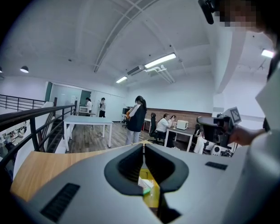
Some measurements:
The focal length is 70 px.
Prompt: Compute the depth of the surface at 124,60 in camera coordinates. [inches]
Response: Looks like 104.6 inches.

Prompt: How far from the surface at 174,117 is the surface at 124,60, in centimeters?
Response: Around 325.2 centimeters.

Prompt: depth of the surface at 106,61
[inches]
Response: That's 110.4 inches.

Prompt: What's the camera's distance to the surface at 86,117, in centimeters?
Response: 163.1 centimeters from the camera.

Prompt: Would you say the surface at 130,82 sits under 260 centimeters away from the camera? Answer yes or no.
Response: no

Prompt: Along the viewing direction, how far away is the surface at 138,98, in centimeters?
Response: Roughly 165.8 centimeters from the viewpoint.

